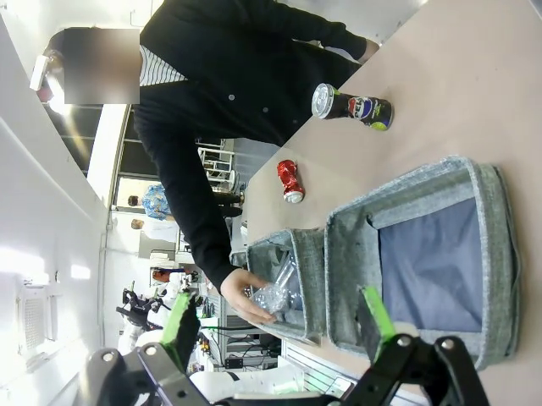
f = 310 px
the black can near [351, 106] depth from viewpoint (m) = 0.445
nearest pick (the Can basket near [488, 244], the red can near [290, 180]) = Can basket
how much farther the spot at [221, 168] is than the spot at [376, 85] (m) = 5.041
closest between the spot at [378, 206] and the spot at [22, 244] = spot at [378, 206]
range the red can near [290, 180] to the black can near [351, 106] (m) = 0.367
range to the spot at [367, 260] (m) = 0.489
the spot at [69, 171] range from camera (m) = 3.235
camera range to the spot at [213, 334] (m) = 2.265
